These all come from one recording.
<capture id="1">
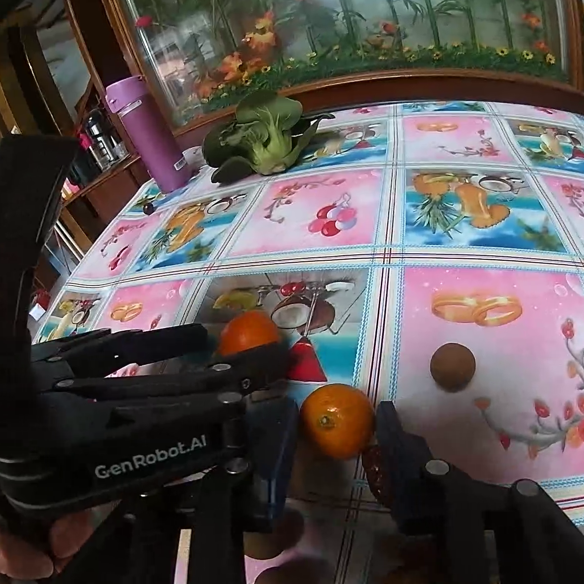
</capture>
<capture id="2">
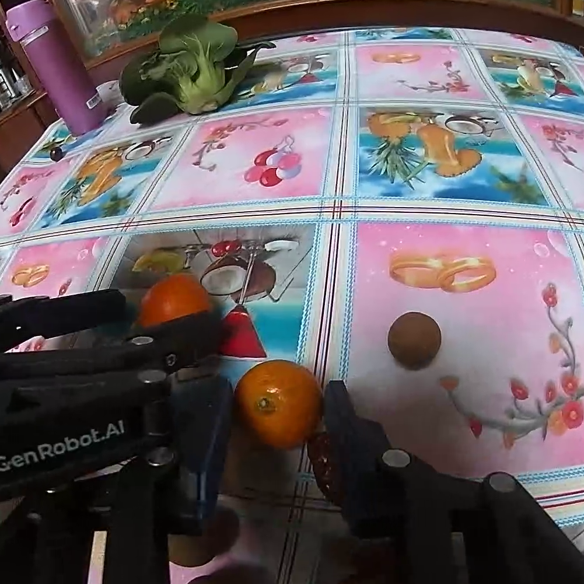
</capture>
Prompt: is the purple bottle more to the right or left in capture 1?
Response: left

